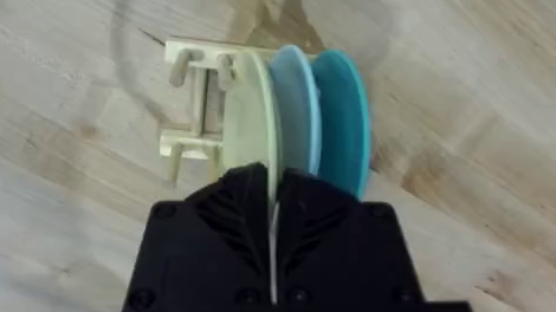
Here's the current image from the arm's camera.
[request] Report the depth value at the teal plate at [340, 118].
Options: 114 millimetres | 228 millimetres | 454 millimetres
[reply] 228 millimetres
[request] Less than 500 millimetres between the lens and the spot at [538, 129]?
Options: Yes | No
[reply] Yes
[request] What's the camera depth reading for the spot at [73, 162]?
Options: 319 millimetres | 170 millimetres
[reply] 319 millimetres
[request] Report the depth value at the spot at [543, 114].
Options: 344 millimetres | 615 millimetres | 1098 millimetres | 1960 millimetres
[reply] 344 millimetres
[request] How much is the distance from the teal plate at [340, 118] to the spot at [73, 162]?
Options: 51 millimetres | 207 millimetres | 25 millimetres | 103 millimetres
[reply] 207 millimetres
[request] Where along the depth axis is the spot at [168, 189], counting from the camera?
Options: 157 millimetres | 73 millimetres | 338 millimetres | 34 millimetres
[reply] 338 millimetres
[request] what is distance of the spot at [160, 144] to the camera
Options: 320 millimetres | 902 millimetres | 1514 millimetres | 538 millimetres
[reply] 320 millimetres
